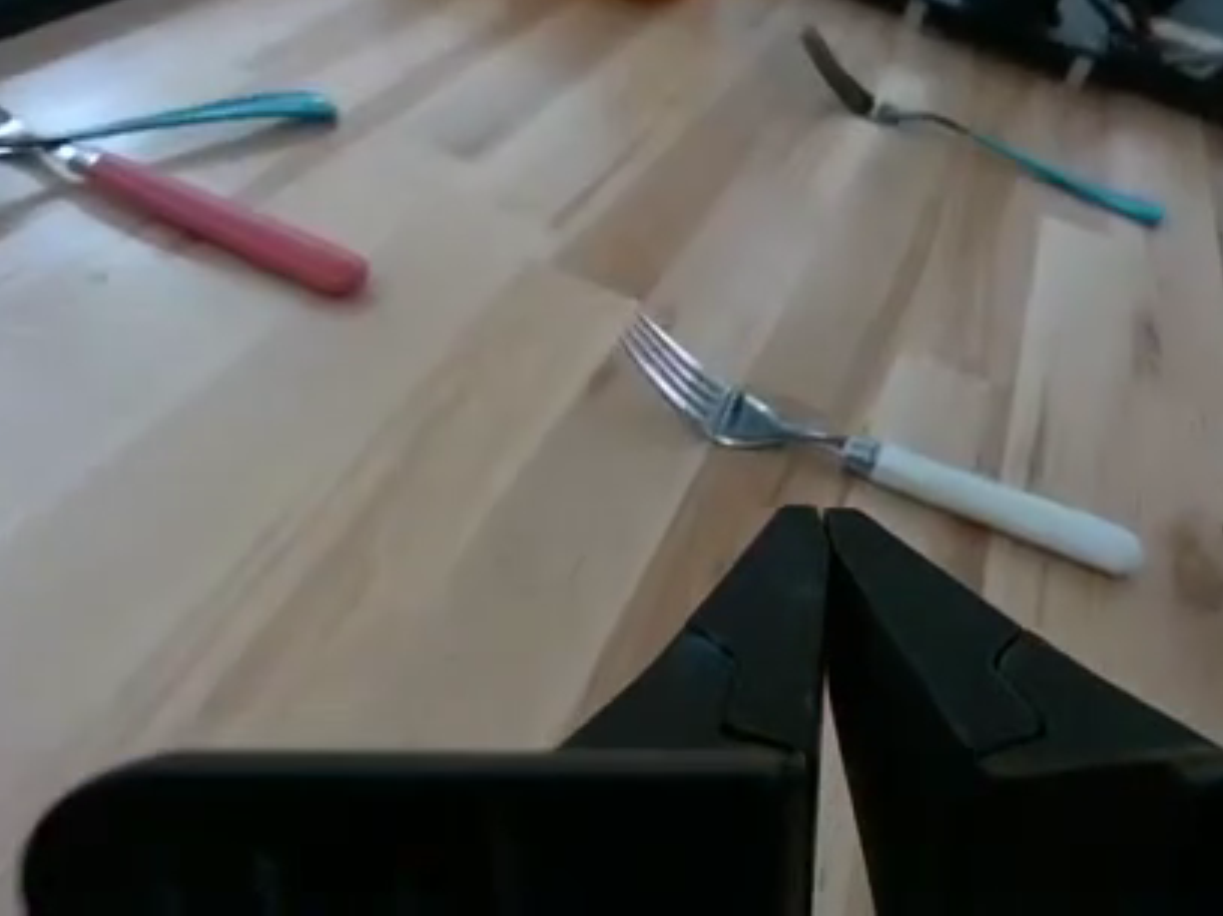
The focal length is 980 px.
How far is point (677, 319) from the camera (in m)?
0.339
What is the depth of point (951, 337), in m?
0.367
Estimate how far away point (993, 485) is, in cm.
29.8
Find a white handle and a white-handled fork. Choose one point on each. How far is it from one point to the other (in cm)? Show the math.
White handle: at (1056, 527), depth ≈ 29.1 cm
White-handled fork: at (722, 409), depth ≈ 30.6 cm
Gap in the image plane ≈ 10.6 cm
Depth gap = 30.6 − 29.1 = 1.5 cm
Total distance = √(gap in the image plane² + depth gap²) = √(10.6² + 1.5²) = 10.7 cm
